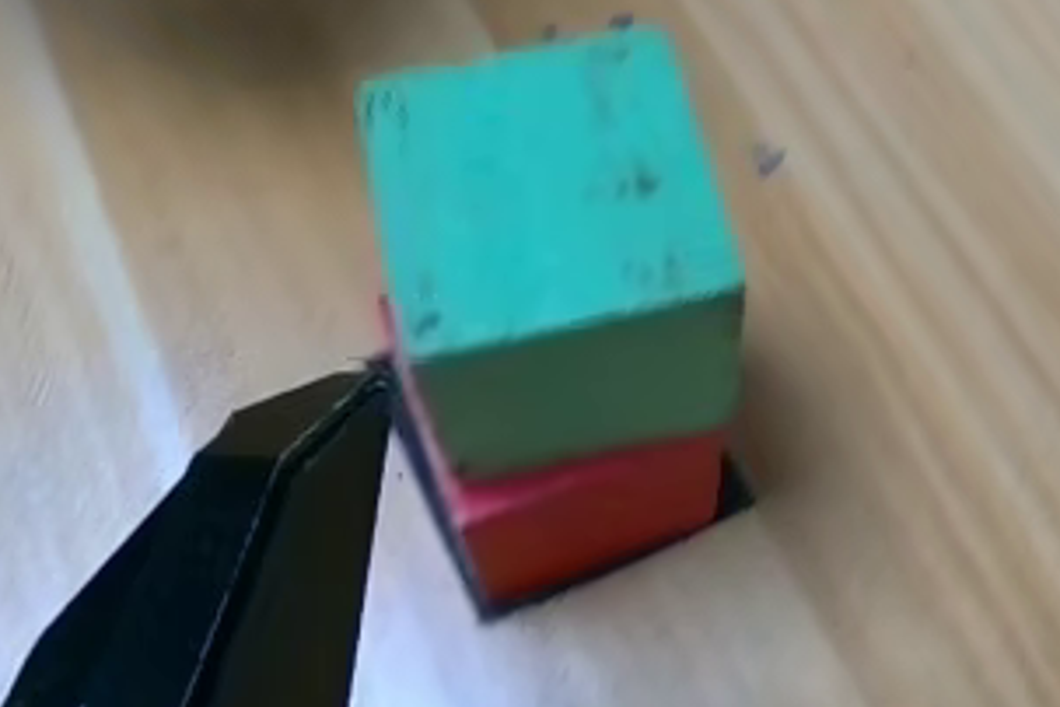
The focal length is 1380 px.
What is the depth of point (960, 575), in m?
0.228
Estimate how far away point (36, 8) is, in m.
0.285
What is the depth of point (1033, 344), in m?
0.248
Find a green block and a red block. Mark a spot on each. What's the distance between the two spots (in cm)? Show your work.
Green block: at (547, 201), depth ≈ 17.3 cm
Red block: at (536, 533), depth ≈ 20.8 cm
Gap across the image ≈ 4.6 cm
Depth gap = 20.8 - 17.3 = 3.5 cm
Distance = √(gap across the image² + depth gap²) = √(4.6² + 3.5²) = 5.8 cm
